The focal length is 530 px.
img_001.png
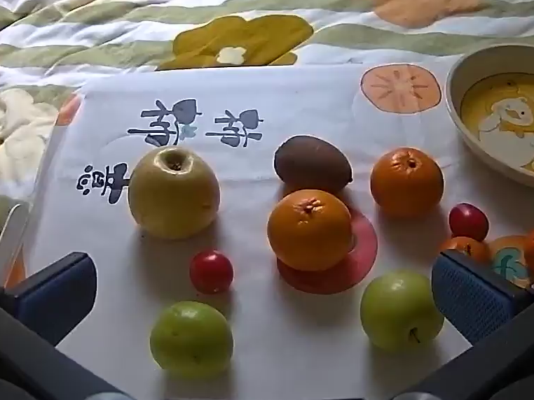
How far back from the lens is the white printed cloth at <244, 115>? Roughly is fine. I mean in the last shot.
Approx. 52 centimeters.
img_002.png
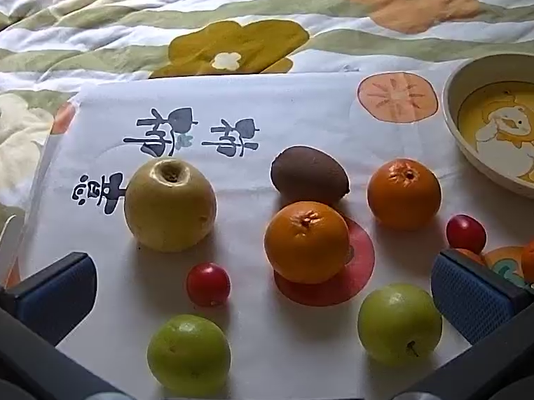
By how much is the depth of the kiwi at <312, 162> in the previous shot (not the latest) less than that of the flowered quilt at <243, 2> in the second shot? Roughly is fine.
63 centimeters.
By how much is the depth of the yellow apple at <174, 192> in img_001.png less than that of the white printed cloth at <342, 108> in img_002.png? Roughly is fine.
14 centimeters.
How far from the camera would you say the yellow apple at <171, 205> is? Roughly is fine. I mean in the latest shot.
Approx. 38 centimeters.
